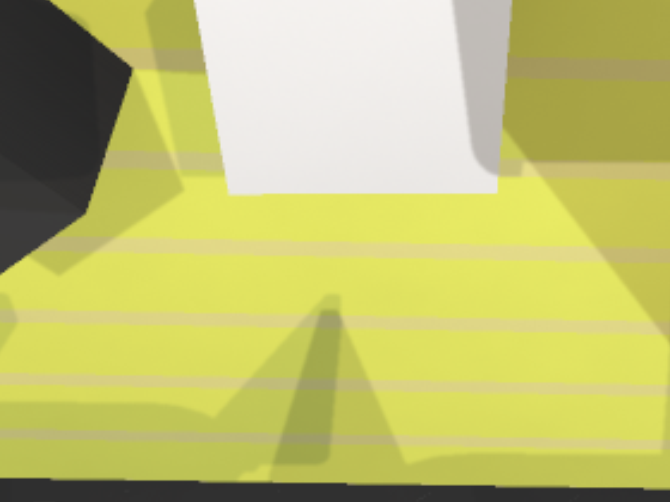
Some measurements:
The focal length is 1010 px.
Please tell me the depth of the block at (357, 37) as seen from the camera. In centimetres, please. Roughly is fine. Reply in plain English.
Roughly 16 centimeters from the viewpoint.
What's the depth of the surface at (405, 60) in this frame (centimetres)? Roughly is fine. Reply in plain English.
The surface at (405, 60) sits about 16 centimeters away.
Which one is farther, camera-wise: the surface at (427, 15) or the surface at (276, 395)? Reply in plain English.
Probably the surface at (276, 395).
